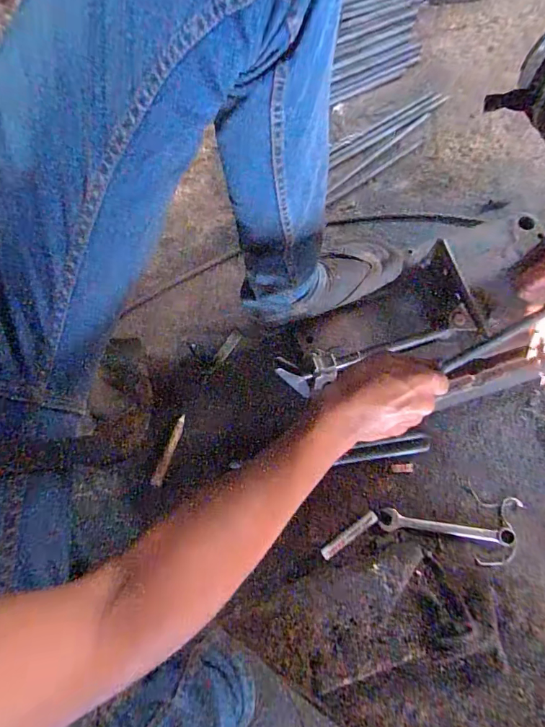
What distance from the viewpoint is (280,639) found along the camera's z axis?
0.544m

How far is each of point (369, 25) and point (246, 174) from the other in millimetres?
743

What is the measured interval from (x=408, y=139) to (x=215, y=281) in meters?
0.495

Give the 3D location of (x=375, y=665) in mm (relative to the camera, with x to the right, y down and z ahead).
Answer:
(138, 402, 559)

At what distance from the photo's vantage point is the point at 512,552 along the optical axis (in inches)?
24.69

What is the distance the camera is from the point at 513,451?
2.206 ft

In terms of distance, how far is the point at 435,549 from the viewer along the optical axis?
2.057ft

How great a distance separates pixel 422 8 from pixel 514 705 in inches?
49.71

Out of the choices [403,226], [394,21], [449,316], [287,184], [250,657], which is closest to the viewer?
[287,184]

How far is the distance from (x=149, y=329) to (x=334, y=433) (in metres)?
0.474

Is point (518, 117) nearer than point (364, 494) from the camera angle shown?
No

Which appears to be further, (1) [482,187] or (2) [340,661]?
(1) [482,187]

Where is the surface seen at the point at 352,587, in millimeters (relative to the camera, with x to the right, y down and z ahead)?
(110, 310, 581)

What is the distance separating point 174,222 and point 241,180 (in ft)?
1.474

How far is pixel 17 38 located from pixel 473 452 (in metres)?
0.722

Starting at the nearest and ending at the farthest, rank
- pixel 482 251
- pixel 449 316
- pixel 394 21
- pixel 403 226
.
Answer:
pixel 449 316
pixel 482 251
pixel 403 226
pixel 394 21

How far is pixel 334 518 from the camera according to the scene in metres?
0.650

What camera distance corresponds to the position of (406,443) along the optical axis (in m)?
0.675

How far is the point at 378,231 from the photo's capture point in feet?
2.590

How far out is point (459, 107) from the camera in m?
0.878

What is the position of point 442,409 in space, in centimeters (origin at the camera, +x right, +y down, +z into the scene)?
(27.6, 7.4, 68.2)

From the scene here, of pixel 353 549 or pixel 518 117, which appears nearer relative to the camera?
pixel 353 549

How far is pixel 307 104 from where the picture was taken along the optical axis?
0.352 m
